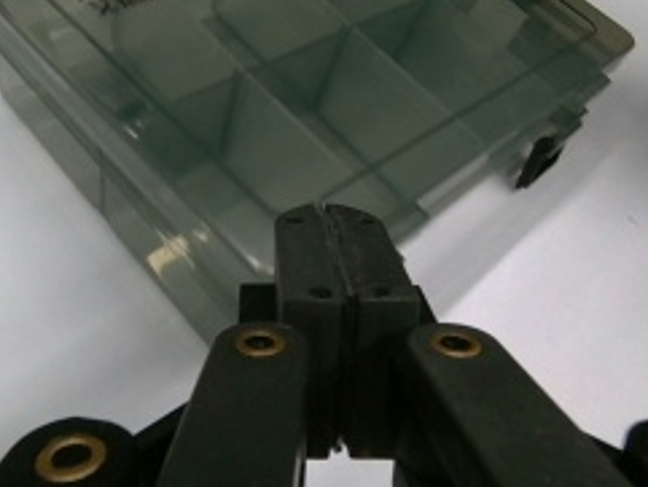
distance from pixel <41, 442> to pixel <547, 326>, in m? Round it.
Somewhere around 0.19 metres.
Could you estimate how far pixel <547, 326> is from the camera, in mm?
Around 210 millimetres.
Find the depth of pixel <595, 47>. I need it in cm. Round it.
It's roughly 23 centimetres from the lens.
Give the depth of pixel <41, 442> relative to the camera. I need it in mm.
Estimated at 59 millimetres.
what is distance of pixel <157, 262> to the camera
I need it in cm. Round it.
16 centimetres from the camera.
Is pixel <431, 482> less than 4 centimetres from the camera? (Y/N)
N
